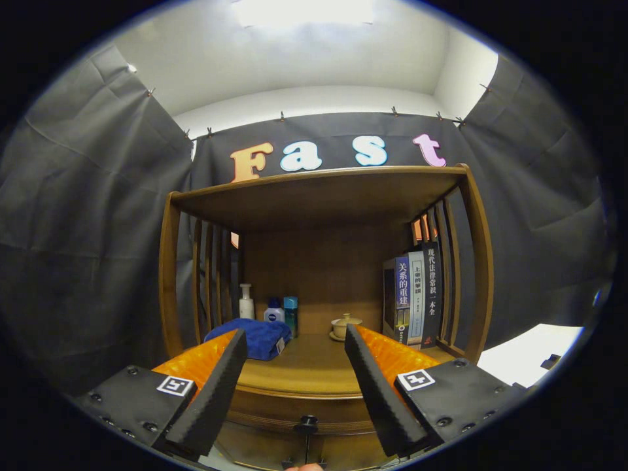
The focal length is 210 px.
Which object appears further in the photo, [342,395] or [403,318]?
[403,318]

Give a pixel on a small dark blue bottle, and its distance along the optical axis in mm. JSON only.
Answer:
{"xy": [274, 312], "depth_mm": 559}

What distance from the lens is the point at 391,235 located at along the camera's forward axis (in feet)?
2.138

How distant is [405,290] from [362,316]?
0.259 m

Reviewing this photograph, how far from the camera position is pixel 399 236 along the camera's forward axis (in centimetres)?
64.8

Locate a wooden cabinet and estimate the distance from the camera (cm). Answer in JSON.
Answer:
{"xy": [322, 261], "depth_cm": 66.2}

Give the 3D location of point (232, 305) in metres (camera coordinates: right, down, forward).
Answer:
(-0.255, 0.255, 0.609)

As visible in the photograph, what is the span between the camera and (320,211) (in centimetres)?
52.6

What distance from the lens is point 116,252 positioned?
62.7 centimetres

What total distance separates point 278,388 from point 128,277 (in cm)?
85.0

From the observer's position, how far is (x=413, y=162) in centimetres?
137.6

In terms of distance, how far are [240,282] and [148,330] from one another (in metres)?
0.634

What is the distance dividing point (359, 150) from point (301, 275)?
4.046 feet

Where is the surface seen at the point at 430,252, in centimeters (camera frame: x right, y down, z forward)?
(25.0, 3.9, 41.1)

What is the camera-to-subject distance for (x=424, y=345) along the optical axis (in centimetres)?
36.1

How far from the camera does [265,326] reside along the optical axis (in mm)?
479

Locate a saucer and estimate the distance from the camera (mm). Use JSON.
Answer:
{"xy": [336, 338], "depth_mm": 522}

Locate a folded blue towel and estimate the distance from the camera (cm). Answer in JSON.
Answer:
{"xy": [253, 337], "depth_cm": 41.0}

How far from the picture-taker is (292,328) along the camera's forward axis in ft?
1.824

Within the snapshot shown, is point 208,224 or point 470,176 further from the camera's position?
point 208,224

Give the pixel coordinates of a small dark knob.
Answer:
(305, 425)

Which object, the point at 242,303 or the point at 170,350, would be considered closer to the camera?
the point at 170,350

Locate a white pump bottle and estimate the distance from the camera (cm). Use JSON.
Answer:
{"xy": [246, 302], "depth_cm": 58.7}
